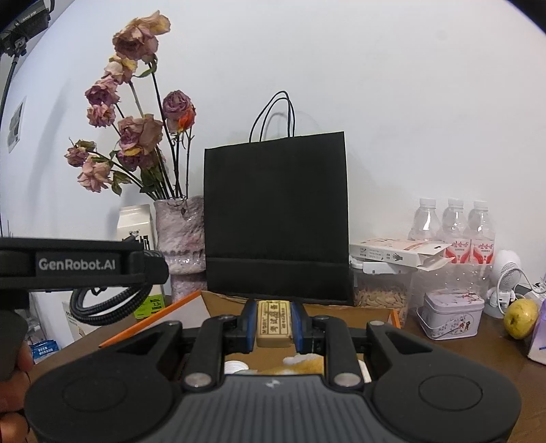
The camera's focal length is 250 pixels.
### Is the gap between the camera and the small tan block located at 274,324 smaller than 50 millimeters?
no

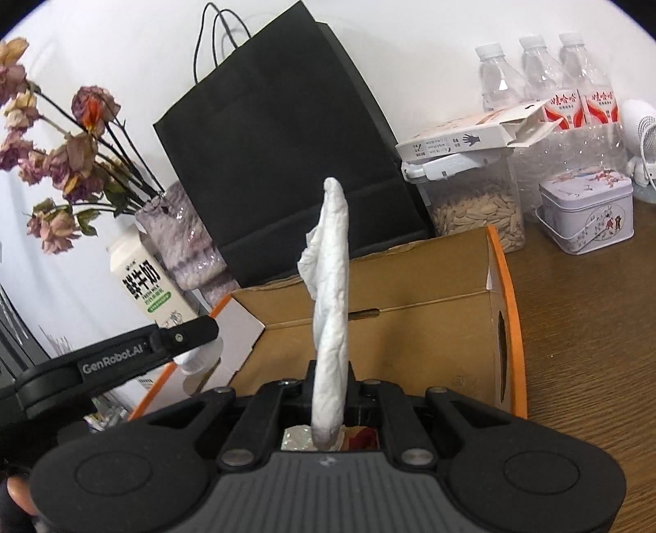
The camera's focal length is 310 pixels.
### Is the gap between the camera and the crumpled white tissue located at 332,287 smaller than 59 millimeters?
no

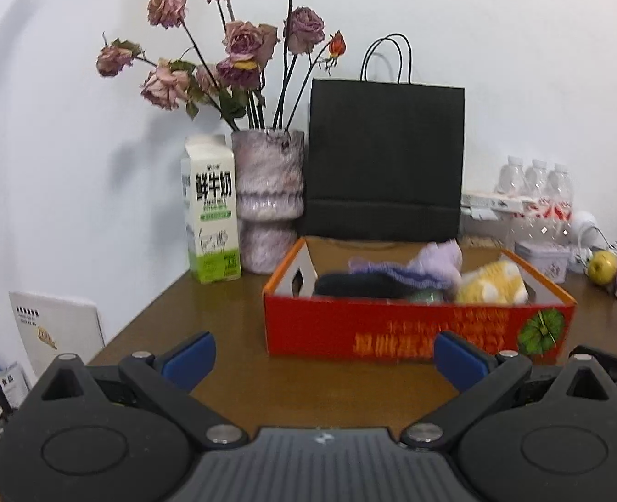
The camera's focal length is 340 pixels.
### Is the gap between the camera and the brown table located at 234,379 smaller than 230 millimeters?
no

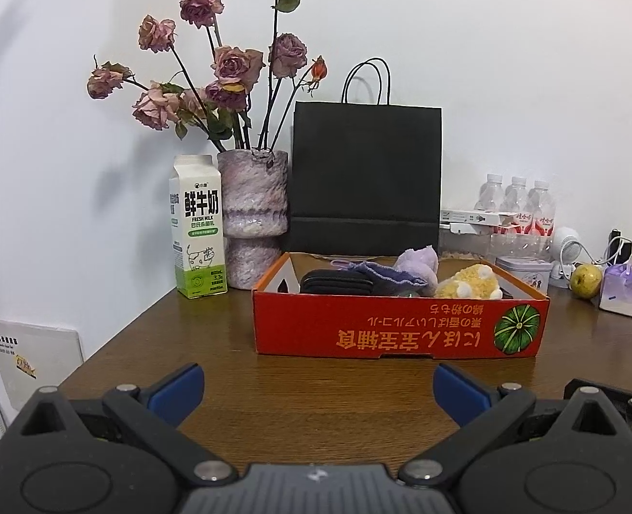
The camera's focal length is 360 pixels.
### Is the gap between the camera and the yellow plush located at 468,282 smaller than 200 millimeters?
no

